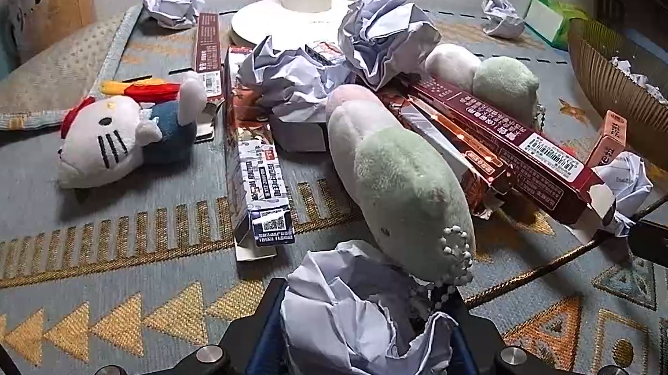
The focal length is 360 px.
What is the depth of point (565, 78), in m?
0.360
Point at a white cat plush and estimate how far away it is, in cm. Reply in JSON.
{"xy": [114, 139], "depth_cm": 13.9}
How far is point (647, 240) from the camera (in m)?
0.135
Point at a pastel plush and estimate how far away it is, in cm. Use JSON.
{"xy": [403, 167], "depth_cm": 10.4}
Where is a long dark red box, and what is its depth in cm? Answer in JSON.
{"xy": [513, 139], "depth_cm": 15.6}
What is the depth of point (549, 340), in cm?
13.8
